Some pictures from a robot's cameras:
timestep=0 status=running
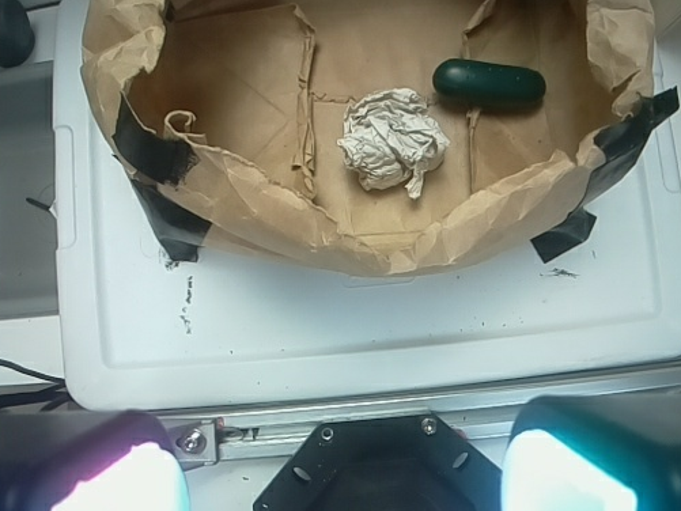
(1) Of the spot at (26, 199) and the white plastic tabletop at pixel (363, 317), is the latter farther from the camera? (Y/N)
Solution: N.
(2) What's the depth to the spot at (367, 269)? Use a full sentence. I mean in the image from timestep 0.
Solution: The distance between the lens and the spot at (367, 269) is 16.1cm.
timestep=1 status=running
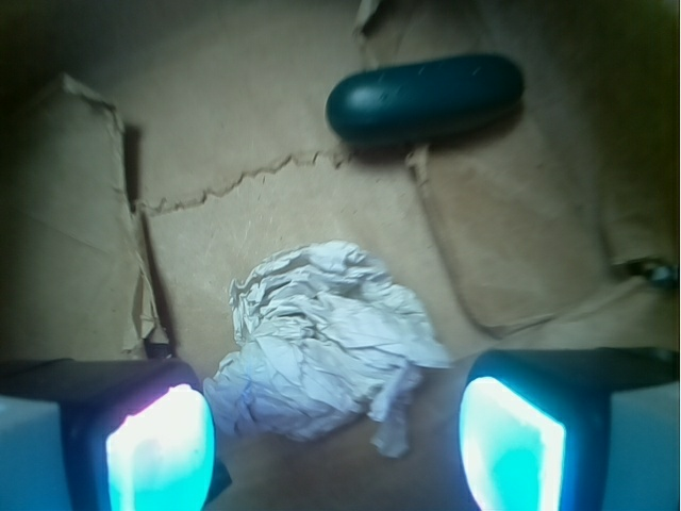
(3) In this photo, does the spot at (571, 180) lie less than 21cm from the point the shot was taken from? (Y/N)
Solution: Y.
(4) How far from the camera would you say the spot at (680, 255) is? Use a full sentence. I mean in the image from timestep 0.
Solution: The spot at (680, 255) sits 27.9cm from the camera.
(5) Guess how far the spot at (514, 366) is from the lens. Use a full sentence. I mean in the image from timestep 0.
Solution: The scene depth at the spot at (514, 366) is 27.2cm.
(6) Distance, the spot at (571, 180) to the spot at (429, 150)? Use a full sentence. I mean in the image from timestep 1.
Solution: From the spot at (571, 180) to the spot at (429, 150) it is 5.4cm.
